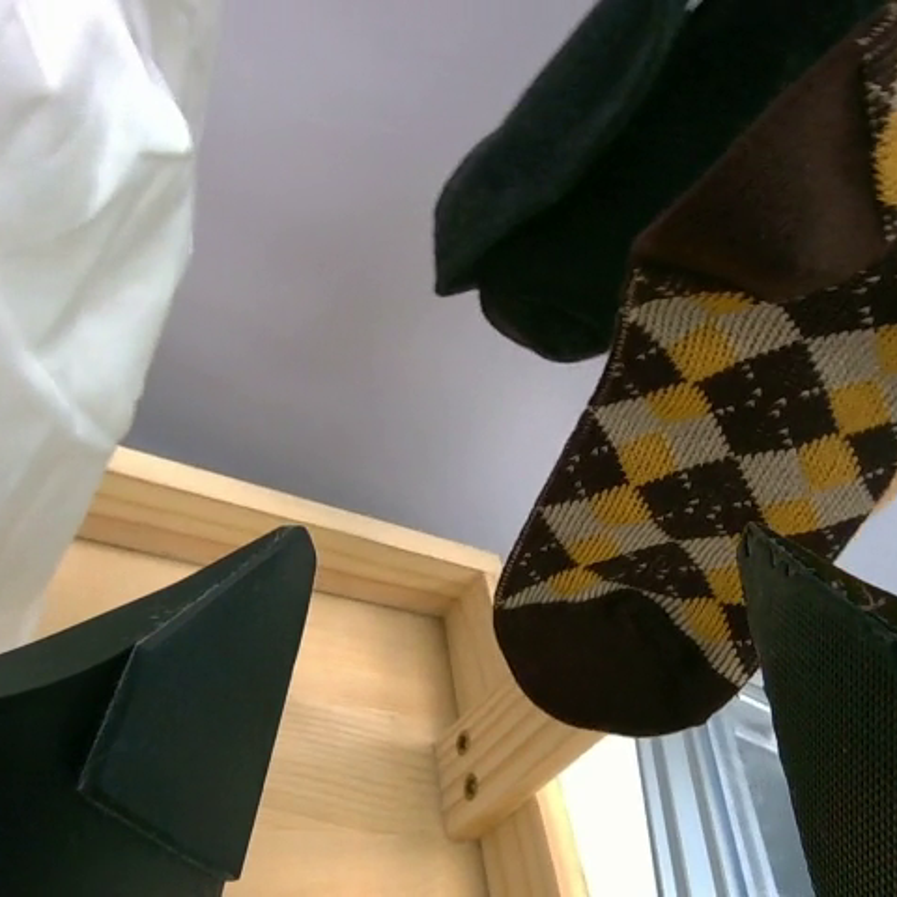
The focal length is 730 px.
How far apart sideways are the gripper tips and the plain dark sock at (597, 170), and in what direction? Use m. For the plain dark sock at (597, 170): 0.019 m to the right.
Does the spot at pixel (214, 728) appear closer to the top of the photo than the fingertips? No.
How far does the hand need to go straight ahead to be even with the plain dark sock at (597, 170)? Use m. The plain dark sock at (597, 170) is 0.084 m ahead.
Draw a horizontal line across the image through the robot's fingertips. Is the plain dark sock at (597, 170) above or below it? The plain dark sock at (597, 170) appears above the robot's fingertips in the image.
